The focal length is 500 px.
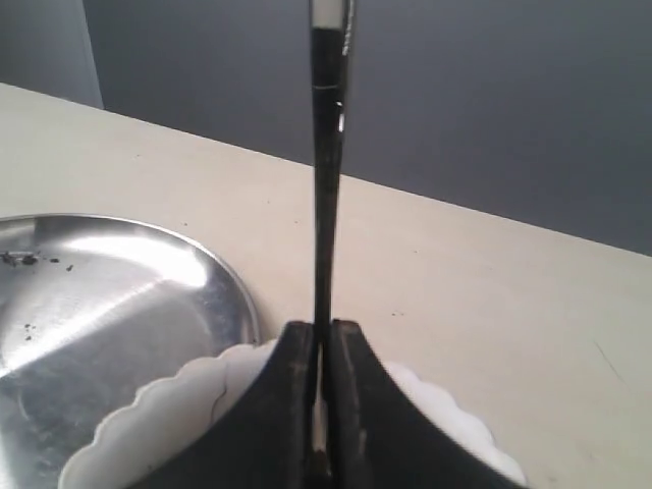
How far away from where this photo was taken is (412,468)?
6.3cm

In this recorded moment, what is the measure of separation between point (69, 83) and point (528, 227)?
1.03 m

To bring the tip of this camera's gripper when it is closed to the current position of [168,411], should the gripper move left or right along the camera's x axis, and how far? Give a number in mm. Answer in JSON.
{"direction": "left", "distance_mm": 48}

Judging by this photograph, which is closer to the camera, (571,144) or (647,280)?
(647,280)

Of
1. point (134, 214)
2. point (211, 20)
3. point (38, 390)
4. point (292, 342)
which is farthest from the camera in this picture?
point (211, 20)

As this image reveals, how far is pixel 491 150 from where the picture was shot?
69.7 centimetres

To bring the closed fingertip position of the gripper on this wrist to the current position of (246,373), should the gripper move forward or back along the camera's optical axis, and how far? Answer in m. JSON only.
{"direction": "forward", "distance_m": 0.052}

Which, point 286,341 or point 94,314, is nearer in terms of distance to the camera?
point 286,341

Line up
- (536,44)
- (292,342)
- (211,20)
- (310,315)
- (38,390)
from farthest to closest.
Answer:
1. (211,20)
2. (536,44)
3. (310,315)
4. (38,390)
5. (292,342)

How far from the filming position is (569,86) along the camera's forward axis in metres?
0.62

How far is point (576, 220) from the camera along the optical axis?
692 mm

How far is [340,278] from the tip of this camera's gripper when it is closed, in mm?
228

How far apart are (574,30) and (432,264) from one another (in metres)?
0.40

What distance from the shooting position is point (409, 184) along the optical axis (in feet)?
2.56

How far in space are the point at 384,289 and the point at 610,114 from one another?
446 mm

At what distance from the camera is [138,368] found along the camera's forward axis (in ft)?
0.87

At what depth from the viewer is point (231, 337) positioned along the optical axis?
283mm

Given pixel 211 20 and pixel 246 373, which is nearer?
pixel 246 373

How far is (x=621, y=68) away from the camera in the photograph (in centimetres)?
58.8

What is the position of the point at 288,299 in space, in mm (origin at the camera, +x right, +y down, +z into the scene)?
(-23, 49, 326)

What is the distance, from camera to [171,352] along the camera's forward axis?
275 millimetres

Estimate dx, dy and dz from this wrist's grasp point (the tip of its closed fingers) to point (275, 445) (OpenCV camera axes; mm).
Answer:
(-6, -2, -52)

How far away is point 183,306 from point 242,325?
4.3 cm

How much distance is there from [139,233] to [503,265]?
0.26 metres

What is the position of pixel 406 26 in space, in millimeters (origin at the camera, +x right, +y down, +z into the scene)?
(109, -261, 670)

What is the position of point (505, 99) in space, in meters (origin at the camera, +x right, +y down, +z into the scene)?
(0.235, -0.162, 0.657)

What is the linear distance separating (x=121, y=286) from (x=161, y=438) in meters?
0.18
